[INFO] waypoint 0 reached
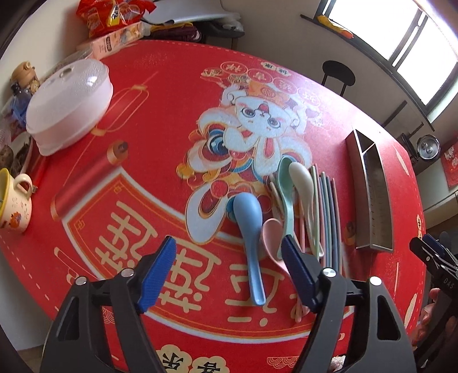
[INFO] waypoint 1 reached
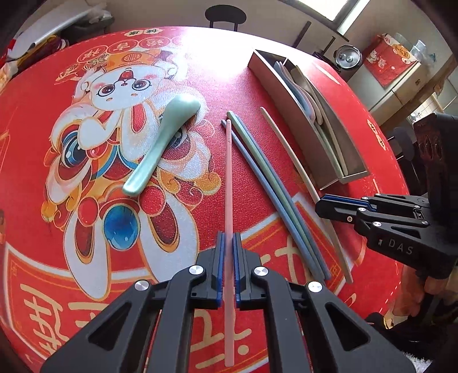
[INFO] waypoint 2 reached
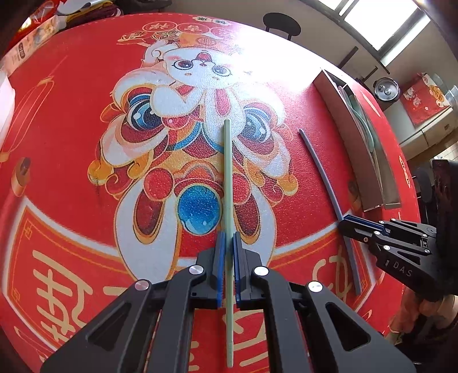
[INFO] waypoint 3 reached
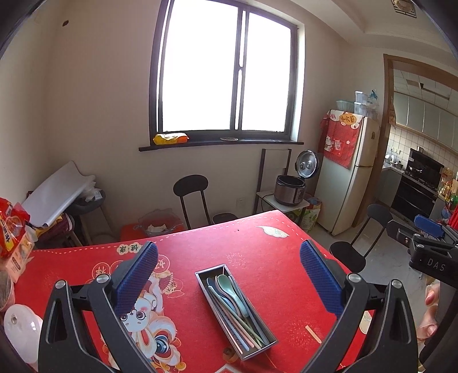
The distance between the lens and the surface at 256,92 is 143.9cm.
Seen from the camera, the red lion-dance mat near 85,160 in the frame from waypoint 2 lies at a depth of 11.6cm.
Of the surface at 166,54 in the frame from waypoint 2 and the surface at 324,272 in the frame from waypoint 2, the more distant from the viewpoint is the surface at 166,54 in the frame from waypoint 2.
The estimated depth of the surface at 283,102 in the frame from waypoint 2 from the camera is 21.4cm.
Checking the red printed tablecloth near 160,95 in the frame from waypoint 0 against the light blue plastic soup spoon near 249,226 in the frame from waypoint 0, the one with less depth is the light blue plastic soup spoon.
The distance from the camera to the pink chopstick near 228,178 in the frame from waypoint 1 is 15.0cm.
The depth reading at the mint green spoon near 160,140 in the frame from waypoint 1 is 16.0cm.
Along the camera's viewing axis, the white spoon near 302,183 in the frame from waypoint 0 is 24.0cm out.
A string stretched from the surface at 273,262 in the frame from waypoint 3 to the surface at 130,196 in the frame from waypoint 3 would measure 111.7cm.
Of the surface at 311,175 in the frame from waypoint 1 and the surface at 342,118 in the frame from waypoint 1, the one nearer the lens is the surface at 311,175 in the frame from waypoint 1.
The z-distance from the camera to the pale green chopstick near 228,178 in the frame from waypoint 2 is 14.6cm.
